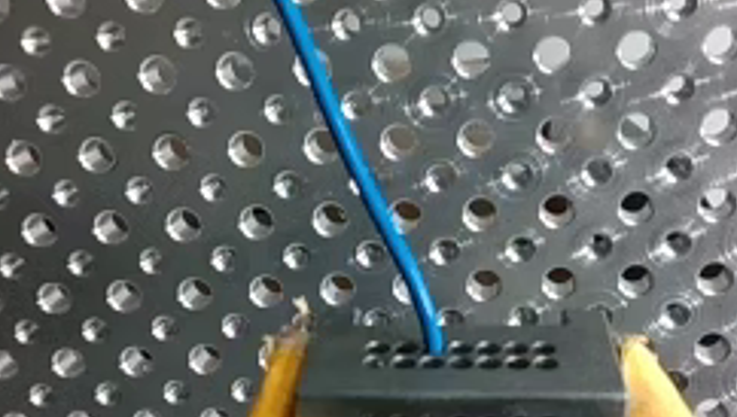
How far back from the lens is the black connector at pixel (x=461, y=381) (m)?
about 0.113 m

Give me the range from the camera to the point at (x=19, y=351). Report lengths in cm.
about 27.2 cm

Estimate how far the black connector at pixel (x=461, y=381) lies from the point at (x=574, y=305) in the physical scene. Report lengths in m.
about 0.136 m

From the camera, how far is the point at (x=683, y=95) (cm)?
about 22.2 cm

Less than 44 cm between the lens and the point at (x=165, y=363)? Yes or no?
yes

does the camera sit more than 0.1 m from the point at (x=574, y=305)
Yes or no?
yes

